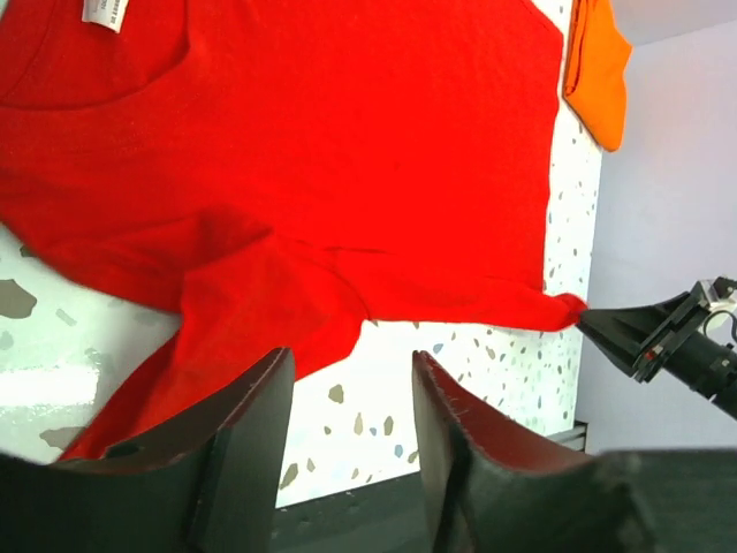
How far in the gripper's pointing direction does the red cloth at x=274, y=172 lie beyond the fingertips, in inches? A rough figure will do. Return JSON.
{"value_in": 7}
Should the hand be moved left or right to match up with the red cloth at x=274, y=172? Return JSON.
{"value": "left"}
